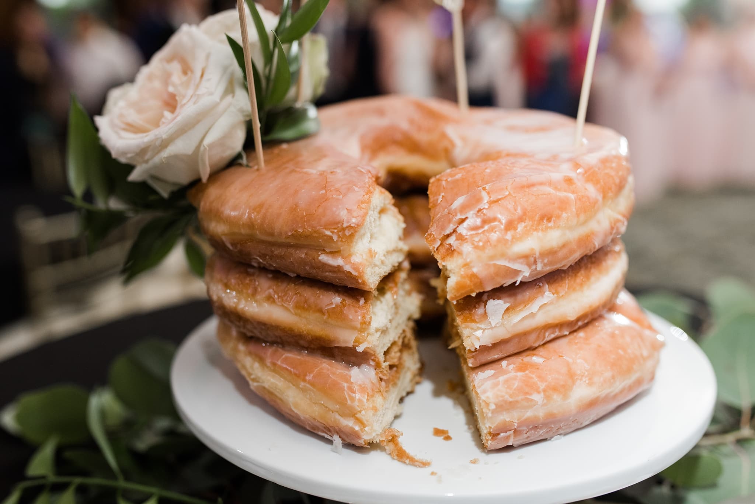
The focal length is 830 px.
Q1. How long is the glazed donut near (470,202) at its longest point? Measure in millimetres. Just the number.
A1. 240

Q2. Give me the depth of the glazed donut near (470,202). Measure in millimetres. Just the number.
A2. 432

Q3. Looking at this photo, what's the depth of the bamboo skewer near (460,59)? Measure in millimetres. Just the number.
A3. 570

